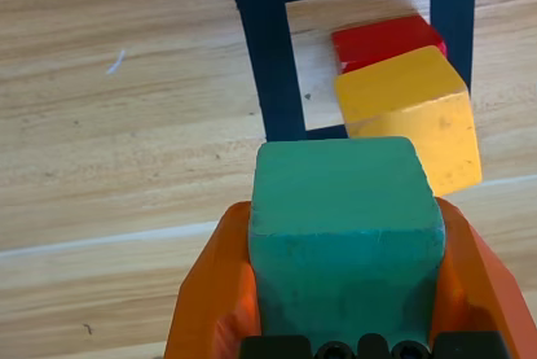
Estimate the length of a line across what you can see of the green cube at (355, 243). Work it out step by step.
Actual size ≈ 4.2 cm
Edges: (249, 247), (445, 240)
Size in pixels = √((445 - 249)² + (247 - 240)²) = 196 px
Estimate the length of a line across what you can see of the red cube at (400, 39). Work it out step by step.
Actual size ≈ 4.1 cm
Edges: (335, 50), (438, 34)
Size in pixels = √((438 - 335)² + (50 - 34)²) = 104 px
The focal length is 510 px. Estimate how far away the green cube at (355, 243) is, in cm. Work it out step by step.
Depth = focal length × actual size / size in pixels = 510 × 4.2 / 196 = 10.9 cm
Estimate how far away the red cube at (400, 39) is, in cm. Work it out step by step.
Depth = focal length × actual size / size in pixels = 510 × 4.1 / 104 = 20.1 cm
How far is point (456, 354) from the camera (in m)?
0.077
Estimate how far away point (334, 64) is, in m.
0.234
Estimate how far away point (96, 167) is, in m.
0.258
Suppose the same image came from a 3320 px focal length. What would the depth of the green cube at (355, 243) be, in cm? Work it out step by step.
Depth = focal length × actual size / size in pixels = 3320 × 4.2 / 196 = 71.1 cm
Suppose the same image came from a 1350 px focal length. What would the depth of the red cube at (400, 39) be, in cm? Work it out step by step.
Depth = focal length × actual size / size in pixels = 1350 × 4.1 / 104 = 53.2 cm
